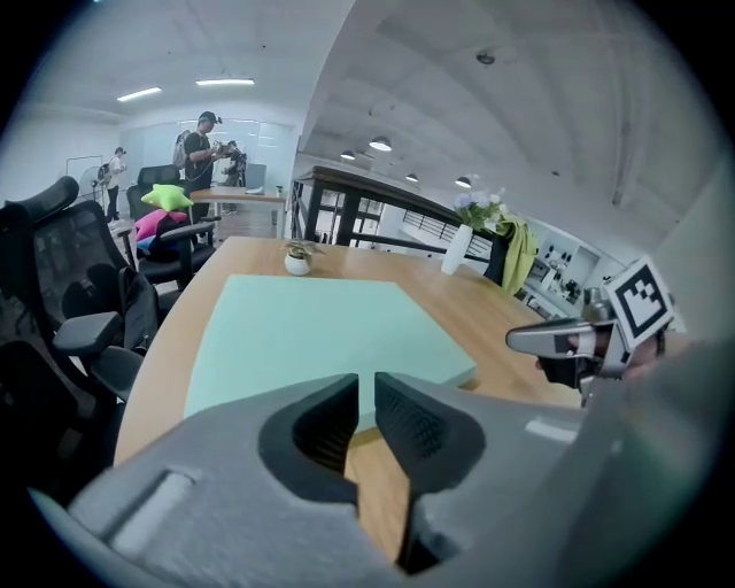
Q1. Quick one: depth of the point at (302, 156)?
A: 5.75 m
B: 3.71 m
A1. A

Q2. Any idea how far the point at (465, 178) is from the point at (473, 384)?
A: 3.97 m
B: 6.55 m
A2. B

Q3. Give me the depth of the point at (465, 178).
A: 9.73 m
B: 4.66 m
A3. B

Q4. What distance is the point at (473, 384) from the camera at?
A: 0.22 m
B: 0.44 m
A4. A

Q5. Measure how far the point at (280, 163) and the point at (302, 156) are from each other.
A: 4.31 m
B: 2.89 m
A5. B

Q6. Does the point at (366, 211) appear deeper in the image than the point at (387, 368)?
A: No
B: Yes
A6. B

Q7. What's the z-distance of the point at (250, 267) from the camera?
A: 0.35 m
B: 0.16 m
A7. A

